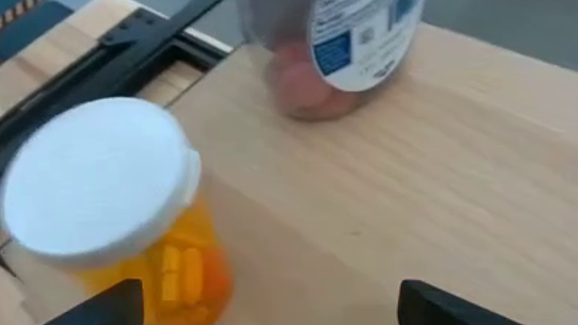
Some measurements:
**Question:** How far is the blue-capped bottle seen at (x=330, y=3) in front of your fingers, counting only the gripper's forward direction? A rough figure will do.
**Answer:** Around 7 cm.

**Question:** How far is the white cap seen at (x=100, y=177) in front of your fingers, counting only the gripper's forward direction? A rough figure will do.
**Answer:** Around 1 cm.

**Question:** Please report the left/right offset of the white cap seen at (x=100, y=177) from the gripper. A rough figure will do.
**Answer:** Left 4 cm.

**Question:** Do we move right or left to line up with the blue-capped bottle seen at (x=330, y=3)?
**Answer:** Right.

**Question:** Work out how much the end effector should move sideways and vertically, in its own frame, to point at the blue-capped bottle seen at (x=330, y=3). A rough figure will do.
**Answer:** Right 2 cm and up 7 cm.

